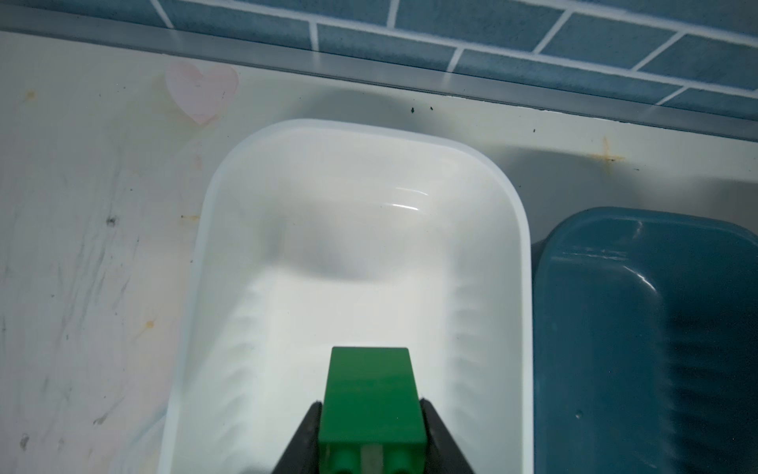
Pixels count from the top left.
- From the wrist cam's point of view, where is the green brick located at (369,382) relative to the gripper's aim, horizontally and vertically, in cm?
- Right by 0.1 centimeters; up by 1.1 centimeters.
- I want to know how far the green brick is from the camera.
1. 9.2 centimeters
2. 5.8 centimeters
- 1. 9.2 centimeters
